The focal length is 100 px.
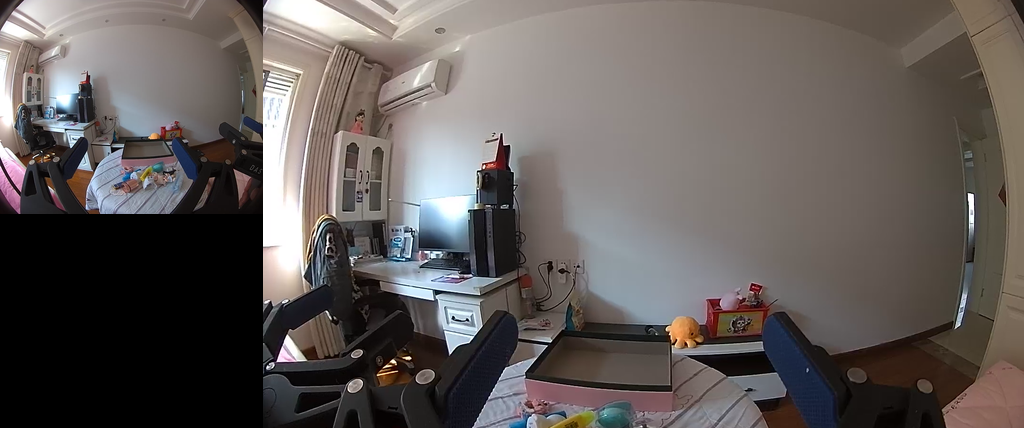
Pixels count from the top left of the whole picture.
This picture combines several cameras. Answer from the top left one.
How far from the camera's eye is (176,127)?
5.209 feet

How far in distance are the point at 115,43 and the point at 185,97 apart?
166.6 centimetres

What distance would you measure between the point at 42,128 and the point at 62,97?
69.3 cm

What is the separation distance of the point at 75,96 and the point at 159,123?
1.527m

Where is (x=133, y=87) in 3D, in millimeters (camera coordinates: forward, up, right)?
(1677, 351, 84)

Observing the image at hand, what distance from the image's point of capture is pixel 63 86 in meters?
1.725

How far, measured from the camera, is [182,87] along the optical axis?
1645mm

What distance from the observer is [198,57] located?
157.7cm

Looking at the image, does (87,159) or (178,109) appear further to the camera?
(178,109)

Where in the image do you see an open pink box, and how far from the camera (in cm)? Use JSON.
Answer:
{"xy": [147, 154], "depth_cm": 58.9}

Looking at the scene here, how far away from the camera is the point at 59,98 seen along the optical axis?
1571 millimetres

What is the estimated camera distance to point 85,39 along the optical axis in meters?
1.643

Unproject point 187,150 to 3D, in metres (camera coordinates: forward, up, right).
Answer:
(0.079, -0.040, 0.056)

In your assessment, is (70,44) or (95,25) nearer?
(95,25)

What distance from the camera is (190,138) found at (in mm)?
1700

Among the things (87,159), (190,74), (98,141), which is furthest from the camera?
(190,74)

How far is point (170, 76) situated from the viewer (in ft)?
5.387

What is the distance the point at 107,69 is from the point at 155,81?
0.869 meters
